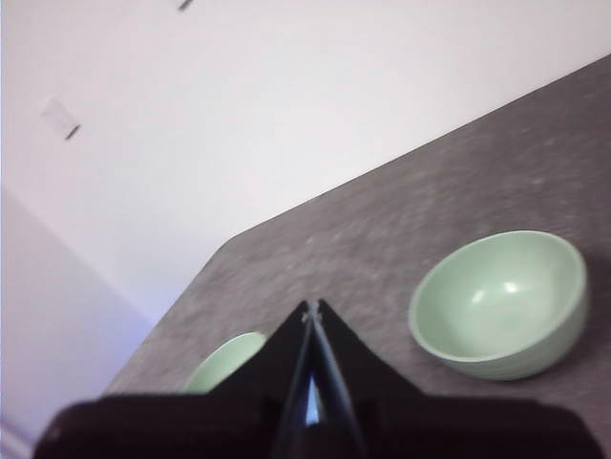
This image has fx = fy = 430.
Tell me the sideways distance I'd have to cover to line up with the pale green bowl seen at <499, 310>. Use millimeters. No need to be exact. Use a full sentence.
Compared with the fingertips, the pale green bowl seen at <499, 310> sits off to the side by 169 millimeters to the right.

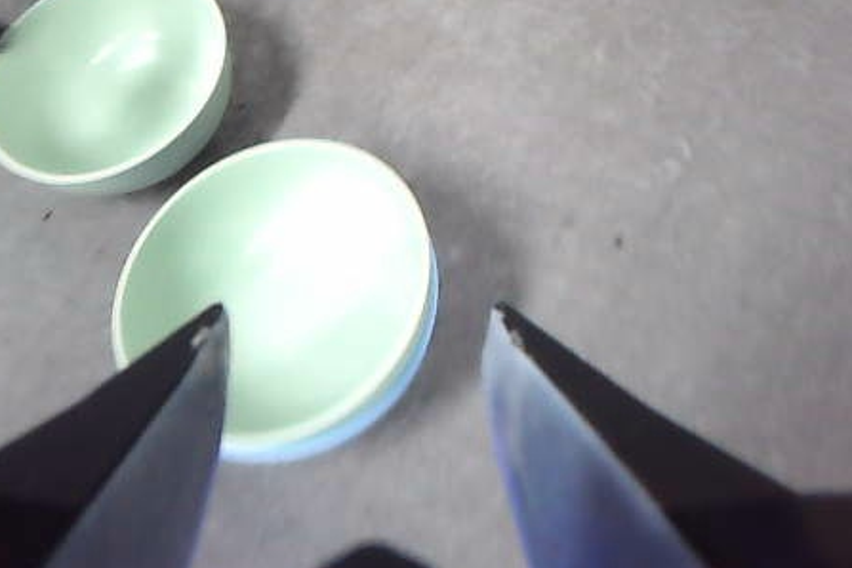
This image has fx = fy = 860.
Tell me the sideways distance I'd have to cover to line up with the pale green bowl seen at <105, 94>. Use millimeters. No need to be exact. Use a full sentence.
Compared with the fingertips, the pale green bowl seen at <105, 94> sits off to the side by 146 millimeters to the left.

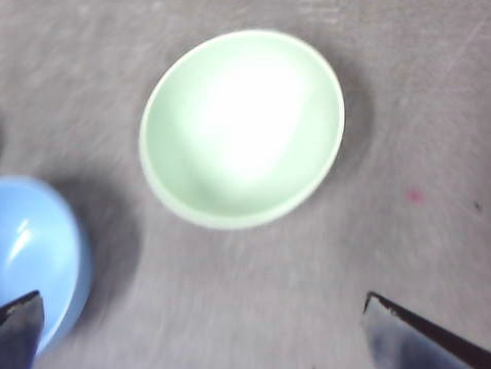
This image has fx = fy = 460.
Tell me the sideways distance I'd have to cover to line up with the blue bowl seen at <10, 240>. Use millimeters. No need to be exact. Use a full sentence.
Compared with the fingertips, the blue bowl seen at <10, 240> sits off to the side by 163 millimeters to the left.

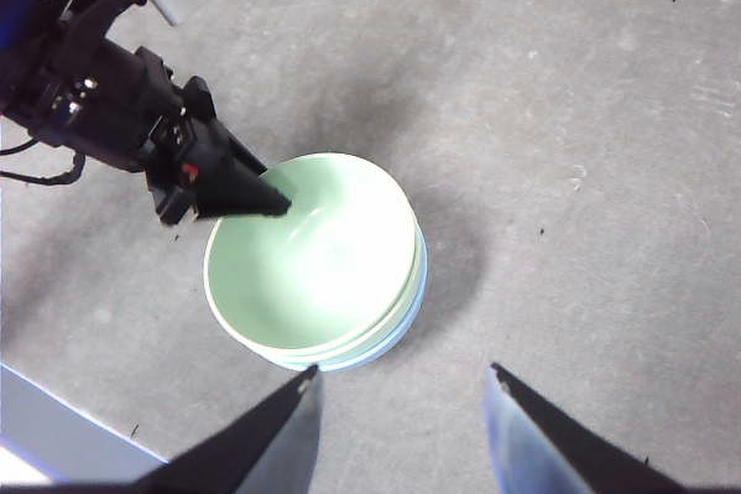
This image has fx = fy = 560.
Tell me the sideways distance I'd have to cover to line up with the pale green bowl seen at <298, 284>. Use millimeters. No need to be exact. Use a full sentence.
Compared with the fingertips, the pale green bowl seen at <298, 284> sits off to the side by 76 millimeters to the left.

